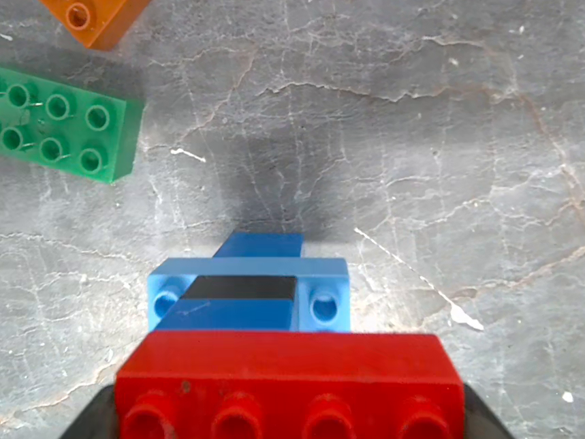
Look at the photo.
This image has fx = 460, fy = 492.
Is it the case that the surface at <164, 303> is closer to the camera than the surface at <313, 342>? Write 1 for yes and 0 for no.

0

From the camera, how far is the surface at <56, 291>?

That's 21.5 cm.

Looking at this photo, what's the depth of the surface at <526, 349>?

Maybe 20.8 cm.

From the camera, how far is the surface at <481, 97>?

Close to 18.2 cm.

